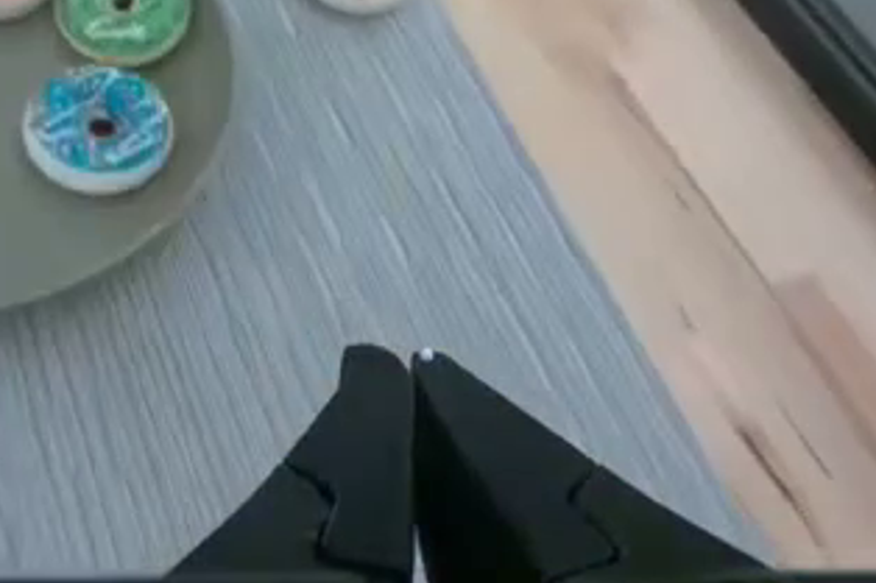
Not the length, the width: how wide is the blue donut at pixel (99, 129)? Around 4.8 centimeters, I'd say.
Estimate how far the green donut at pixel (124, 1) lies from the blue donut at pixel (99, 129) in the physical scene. Around 5.5 centimeters.
